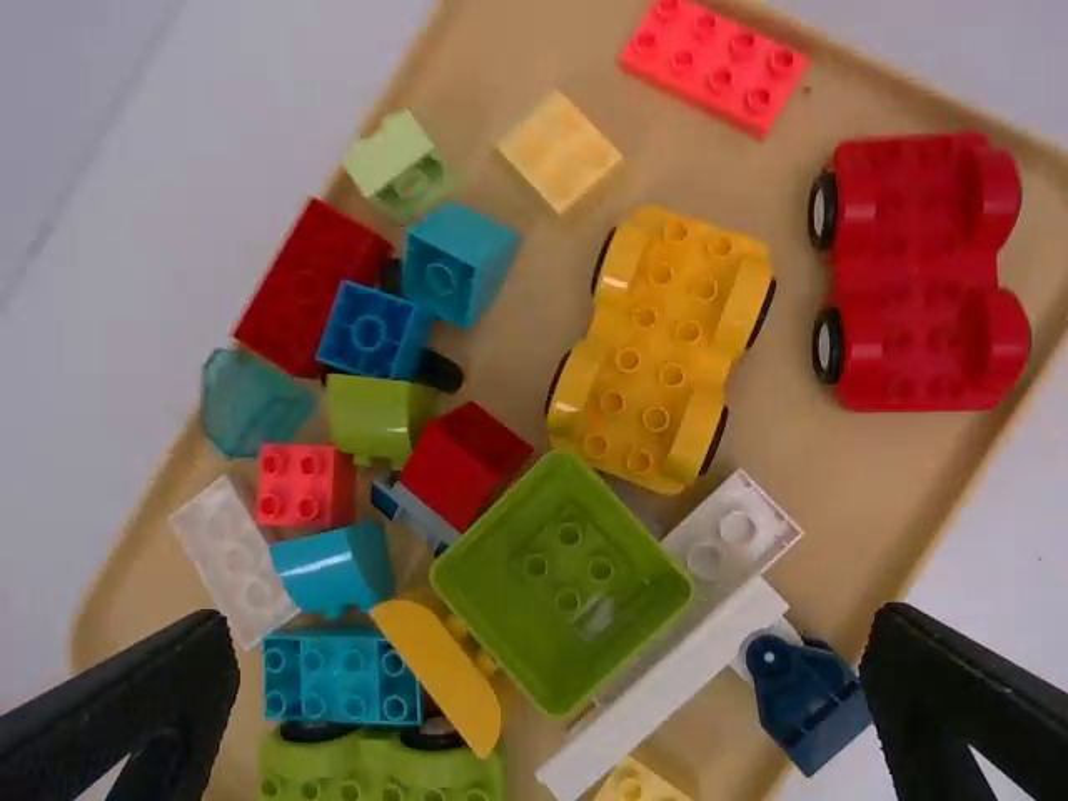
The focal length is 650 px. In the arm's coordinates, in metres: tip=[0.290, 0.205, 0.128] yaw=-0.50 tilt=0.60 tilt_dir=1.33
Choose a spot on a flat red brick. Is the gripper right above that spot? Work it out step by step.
Flat red brick: at (715, 65)
Spot straight below the gripper: (617, 552)
Offset right in the picture ≈ 0.039 m
Offset up in the picture ≈ 0.179 m
Picture right, in the arm's axes = (cos(yaw), sin(yaw)) = (cos(-0.50), sin(-0.50)) = (0.878, -0.479)
Picture up, in the arm's axes = (-sin(yaw), cos(yaw)) = (0.479, 0.878)
Move = offset right × picture right + offset up × picture up = 0.039 × (0.878, -0.479) + 0.179 × (0.479, 0.878) = (0.120, 0.138) m
New position = tip + move = (0.290, 0.205) + (0.120, 0.138) = (0.410, 0.343) m
Length of the move = √(0.120² + 0.138²) = 0.183 m
Lined up (within 0.02 m)? 0.183 ≥ 0.02, so no
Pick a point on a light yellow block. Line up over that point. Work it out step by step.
Light yellow block: at (559, 151)
Spot straight below the gripper: (617, 552)
Offset right in the picture ≈ -0.018 m
Offset up in the picture ≈ 0.146 m
Picture right, in the arm's axes = (cos(yaw), sin(yaw)) = (cos(-0.50), sin(-0.50)) = (0.878, -0.479)
Picture up, in the arm's axes = (-sin(yaw), cos(yaw)) = (0.479, 0.878)
Move = offset right × picture right + offset up × picture up = -0.018 × (0.878, -0.479) + 0.146 × (0.479, 0.878) = (0.054, 0.137) m
New position = tip + move = (0.290, 0.205) + (0.054, 0.137) = (0.344, 0.342) m
Length of the move = √(0.054² + 0.137²) = 0.147 m
Lined up before the move (within 0.02 m)? 0.147 ≥ 0.02, so no
